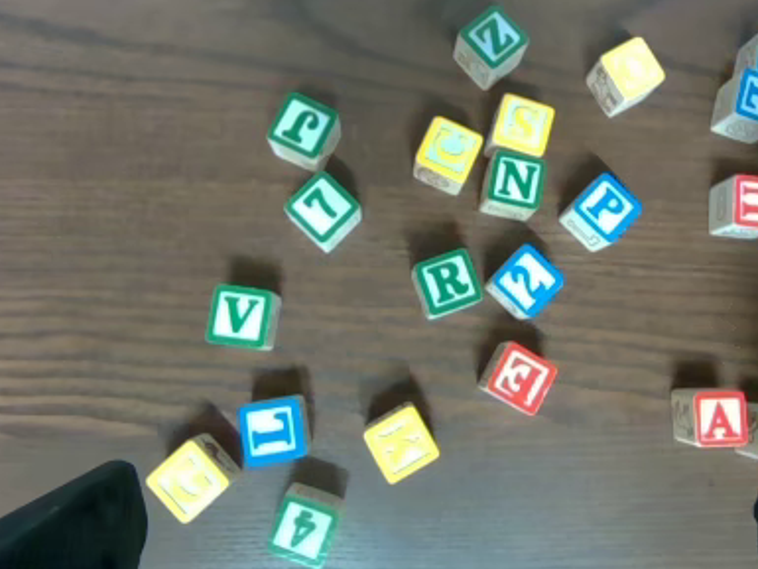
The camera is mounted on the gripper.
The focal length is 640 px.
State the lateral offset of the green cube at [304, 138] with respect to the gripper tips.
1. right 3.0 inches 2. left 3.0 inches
2
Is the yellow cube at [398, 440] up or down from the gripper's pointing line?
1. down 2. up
1
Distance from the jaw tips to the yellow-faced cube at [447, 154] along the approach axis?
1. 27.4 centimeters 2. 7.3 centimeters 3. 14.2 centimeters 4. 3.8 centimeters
1
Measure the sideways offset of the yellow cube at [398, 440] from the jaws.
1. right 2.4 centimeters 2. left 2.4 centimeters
2
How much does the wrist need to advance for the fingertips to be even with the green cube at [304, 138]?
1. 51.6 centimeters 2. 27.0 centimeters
2
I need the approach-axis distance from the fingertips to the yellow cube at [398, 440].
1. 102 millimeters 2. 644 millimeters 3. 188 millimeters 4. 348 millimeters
3
